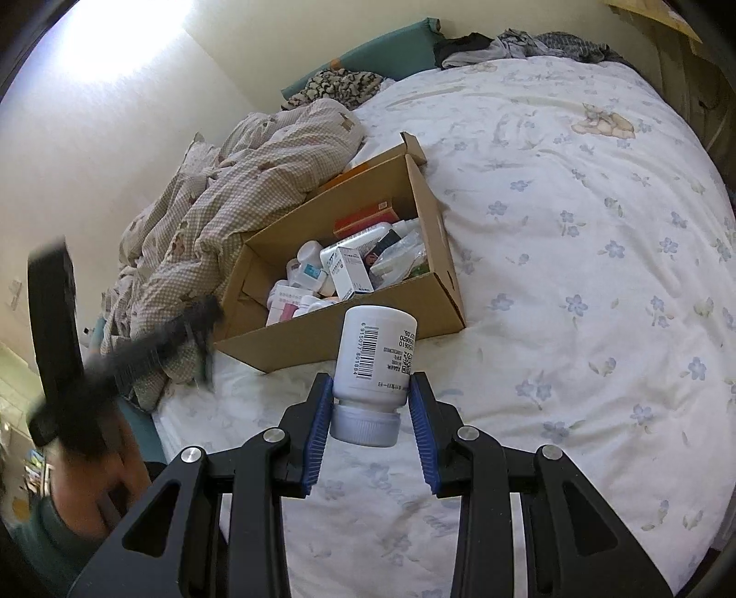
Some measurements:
dist the cardboard box @ [428, 221] to the white pill bottle @ [374, 364]: 17.1 cm.
camera range to the white pill bottle @ [374, 364]: 10.6 cm.
further back: the spot at pixel [490, 332] or the spot at pixel [531, 433]: The spot at pixel [490, 332].
the bed @ [575, 258] z-depth: 22.3 cm.
the spot at pixel [244, 256] or the spot at pixel [508, 315] farther away: The spot at pixel [244, 256].
Euclidean distance the bed @ [575, 258] to the spot at pixel [340, 213]: 29.0 cm.
